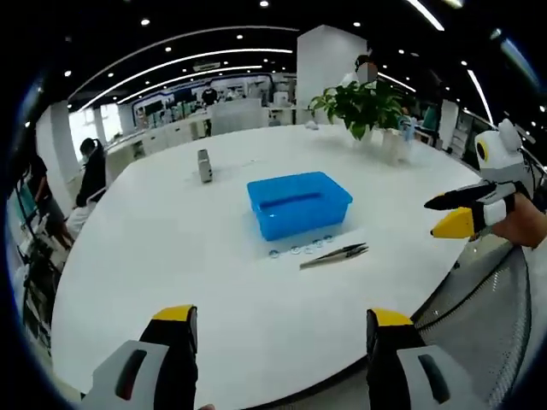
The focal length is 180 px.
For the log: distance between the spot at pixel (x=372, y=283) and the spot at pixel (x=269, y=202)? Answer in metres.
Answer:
0.250 m
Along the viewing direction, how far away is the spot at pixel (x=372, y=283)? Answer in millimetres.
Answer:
233 mm
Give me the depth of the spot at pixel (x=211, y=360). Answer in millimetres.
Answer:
152 mm
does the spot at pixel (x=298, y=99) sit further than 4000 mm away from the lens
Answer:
no
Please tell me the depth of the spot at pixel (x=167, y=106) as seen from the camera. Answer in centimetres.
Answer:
334.3 cm
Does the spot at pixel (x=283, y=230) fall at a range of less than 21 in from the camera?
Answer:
yes
